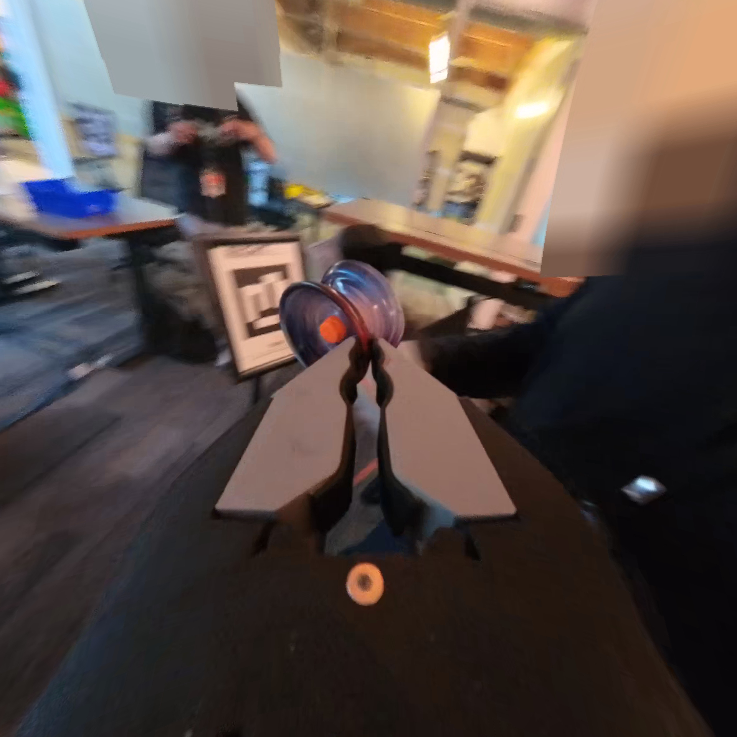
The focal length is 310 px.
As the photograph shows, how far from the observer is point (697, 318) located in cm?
22.7

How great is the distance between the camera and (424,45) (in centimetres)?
347.7

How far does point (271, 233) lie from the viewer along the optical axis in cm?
68.6

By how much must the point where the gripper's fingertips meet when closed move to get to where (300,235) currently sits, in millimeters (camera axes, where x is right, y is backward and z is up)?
(-161, -584, 301)

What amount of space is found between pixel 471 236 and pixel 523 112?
3021 millimetres

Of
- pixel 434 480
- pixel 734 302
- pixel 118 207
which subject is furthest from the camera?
pixel 118 207

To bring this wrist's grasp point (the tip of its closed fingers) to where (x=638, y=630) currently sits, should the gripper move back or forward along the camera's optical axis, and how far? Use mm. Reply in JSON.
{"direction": "back", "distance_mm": 104}

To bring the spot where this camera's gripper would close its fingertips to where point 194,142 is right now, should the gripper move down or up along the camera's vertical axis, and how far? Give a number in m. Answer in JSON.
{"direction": "up", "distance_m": 1.077}

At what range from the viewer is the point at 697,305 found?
230 millimetres

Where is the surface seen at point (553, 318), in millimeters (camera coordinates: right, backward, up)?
(237, -397, 64)

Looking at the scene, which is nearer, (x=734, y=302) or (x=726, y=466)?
(x=726, y=466)

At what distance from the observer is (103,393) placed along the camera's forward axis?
159.3cm

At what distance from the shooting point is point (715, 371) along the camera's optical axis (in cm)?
20.9

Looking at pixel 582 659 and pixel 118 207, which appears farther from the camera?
pixel 118 207

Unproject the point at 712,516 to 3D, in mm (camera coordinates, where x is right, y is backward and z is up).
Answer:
(207, -186, -89)

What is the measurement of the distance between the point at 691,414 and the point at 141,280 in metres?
2.189

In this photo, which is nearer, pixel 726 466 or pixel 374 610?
pixel 374 610

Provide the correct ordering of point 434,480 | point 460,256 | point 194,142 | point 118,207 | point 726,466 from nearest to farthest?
1. point 434,480
2. point 726,466
3. point 460,256
4. point 194,142
5. point 118,207

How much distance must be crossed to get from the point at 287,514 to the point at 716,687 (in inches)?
10.81

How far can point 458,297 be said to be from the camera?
12.714 ft

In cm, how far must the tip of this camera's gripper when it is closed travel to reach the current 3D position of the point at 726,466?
23.5

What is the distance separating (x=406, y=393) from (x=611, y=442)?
9.45 inches

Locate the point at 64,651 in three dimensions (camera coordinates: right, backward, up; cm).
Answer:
(-84.7, -86.2, -78.8)

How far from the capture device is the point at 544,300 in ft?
3.424

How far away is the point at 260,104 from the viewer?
9.097 ft

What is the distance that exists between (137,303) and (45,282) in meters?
1.097

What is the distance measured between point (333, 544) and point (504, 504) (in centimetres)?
138.1
